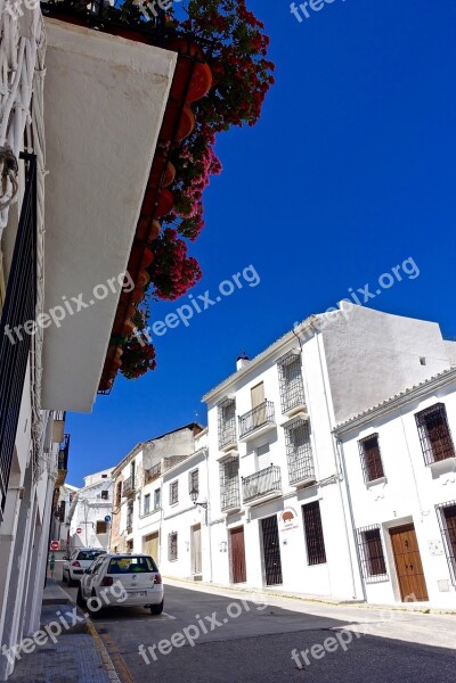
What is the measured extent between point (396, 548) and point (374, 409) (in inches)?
156

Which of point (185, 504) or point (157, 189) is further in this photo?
point (185, 504)

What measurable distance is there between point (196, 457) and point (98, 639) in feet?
61.2

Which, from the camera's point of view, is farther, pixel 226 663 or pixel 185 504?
pixel 185 504

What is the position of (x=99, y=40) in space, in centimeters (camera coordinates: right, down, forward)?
(-54, -126, 215)

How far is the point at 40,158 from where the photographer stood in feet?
7.68

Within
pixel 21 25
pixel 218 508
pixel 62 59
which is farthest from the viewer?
pixel 218 508

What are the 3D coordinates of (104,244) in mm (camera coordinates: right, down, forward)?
(-758, -597, 3160)

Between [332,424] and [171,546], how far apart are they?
1567cm

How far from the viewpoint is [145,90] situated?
2.30 m

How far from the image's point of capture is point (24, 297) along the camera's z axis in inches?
88.9

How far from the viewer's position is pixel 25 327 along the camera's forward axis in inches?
98.0

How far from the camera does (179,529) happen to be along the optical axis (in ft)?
91.9

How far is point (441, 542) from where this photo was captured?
513 inches

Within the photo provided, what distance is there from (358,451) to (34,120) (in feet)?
51.3

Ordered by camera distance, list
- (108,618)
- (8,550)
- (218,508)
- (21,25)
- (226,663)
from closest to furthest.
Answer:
(21,25), (8,550), (226,663), (108,618), (218,508)

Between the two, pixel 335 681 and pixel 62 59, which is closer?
pixel 62 59

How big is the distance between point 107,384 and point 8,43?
4.84m

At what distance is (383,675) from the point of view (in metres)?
5.63

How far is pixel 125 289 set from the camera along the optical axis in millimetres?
4297

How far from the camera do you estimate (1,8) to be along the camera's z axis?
150cm

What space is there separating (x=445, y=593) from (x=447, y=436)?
3.82 meters

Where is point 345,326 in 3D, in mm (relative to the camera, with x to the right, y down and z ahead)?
(4577, -597, 20000)
